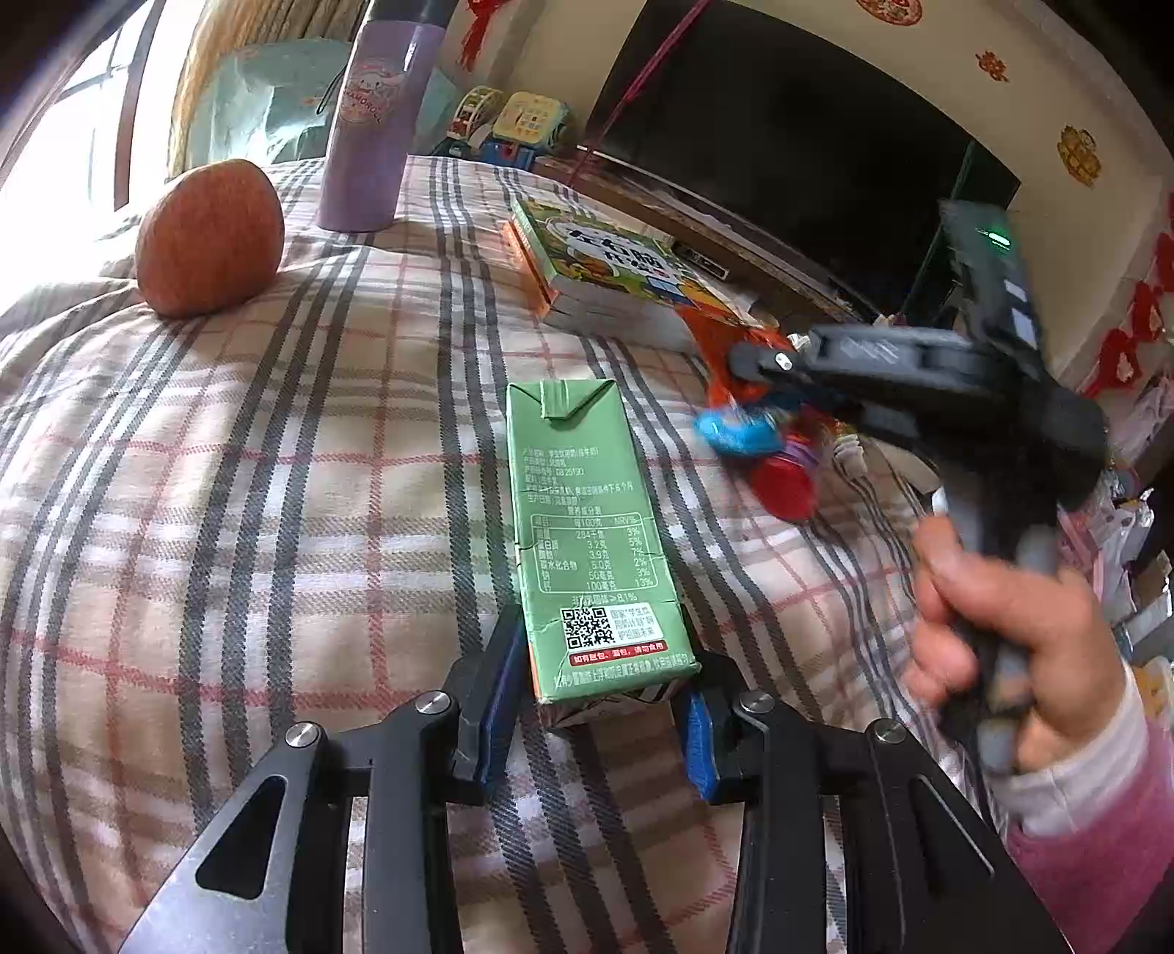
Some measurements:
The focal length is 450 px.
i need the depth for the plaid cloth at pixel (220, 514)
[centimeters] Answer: 9.8
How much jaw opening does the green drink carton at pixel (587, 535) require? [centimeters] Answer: 3.1
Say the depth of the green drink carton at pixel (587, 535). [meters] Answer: 0.098
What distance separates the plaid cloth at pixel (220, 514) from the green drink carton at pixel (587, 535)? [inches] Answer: 4.2
